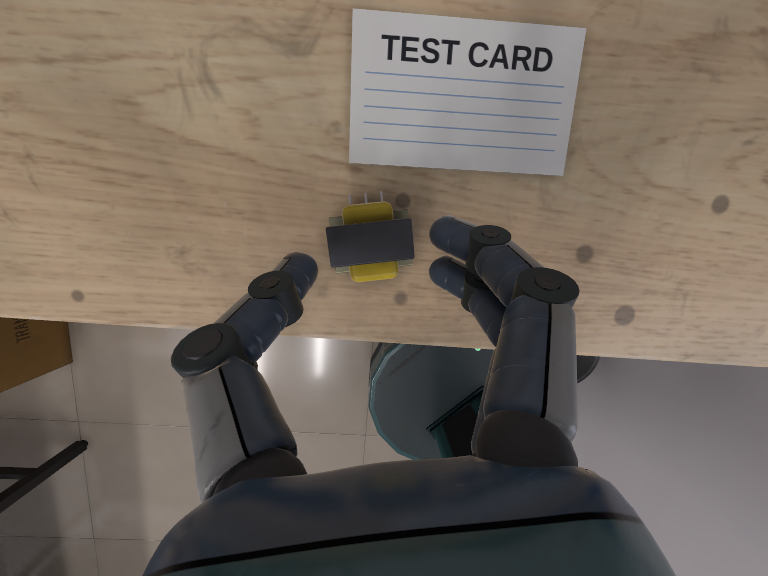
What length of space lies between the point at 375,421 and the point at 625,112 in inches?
37.90

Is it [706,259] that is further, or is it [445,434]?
[445,434]

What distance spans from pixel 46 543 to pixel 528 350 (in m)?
2.29

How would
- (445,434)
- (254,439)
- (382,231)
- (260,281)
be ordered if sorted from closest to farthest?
1. (254,439)
2. (260,281)
3. (382,231)
4. (445,434)

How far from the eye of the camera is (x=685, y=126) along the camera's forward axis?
0.16 metres

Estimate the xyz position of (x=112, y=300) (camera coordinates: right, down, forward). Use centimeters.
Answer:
(-16.8, 0.8, 17.0)

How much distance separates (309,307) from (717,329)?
27.7 cm

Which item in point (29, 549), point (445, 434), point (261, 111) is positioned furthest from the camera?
point (29, 549)

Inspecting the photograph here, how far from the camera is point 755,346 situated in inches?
7.54

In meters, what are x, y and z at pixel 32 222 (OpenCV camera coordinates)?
(-0.205, -0.038, 0.160)

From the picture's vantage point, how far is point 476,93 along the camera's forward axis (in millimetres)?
153

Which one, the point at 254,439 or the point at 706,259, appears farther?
the point at 706,259

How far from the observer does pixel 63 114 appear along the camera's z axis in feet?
0.49

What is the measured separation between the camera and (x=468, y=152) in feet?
0.52

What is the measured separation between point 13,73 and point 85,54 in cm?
4.0

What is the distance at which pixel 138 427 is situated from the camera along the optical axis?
1166 mm

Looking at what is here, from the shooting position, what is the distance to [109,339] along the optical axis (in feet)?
3.58

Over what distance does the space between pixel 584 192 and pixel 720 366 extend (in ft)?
2.81

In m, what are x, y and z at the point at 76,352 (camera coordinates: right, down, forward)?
(-1.229, 0.258, 1.095)

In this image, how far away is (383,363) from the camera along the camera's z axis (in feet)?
2.92

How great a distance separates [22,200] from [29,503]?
199.4 cm

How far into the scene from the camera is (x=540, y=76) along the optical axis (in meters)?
0.15
